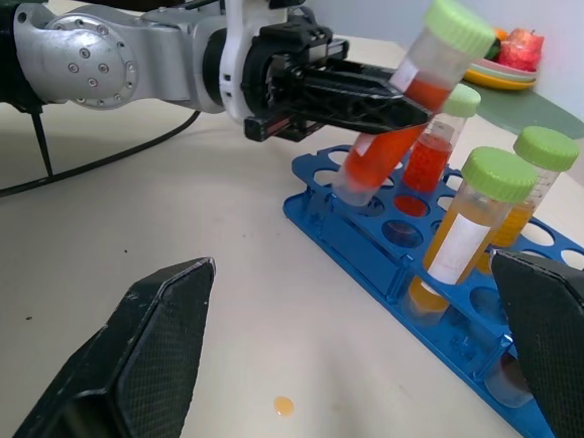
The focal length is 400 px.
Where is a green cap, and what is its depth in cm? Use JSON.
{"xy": [496, 172], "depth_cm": 18.4}
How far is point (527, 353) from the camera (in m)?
0.08
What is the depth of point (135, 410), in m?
0.06
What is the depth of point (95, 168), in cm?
31.2
